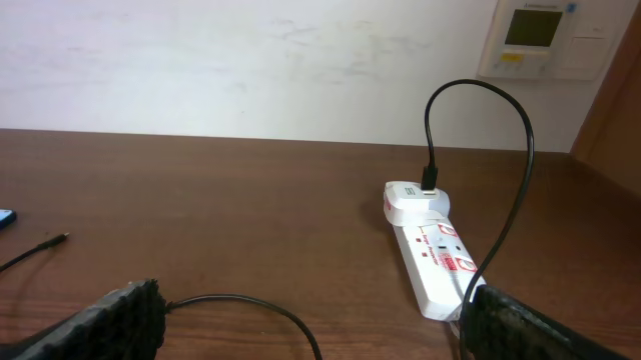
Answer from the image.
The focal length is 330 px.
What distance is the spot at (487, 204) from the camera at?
Around 46.7 cm.
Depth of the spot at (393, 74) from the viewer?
Around 56.8 cm.
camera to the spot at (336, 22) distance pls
Around 52.5 cm.
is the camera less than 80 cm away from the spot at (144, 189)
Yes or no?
Yes.
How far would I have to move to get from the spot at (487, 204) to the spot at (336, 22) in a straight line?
Around 36.6 cm.
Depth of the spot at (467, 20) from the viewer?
Around 52.8 cm.
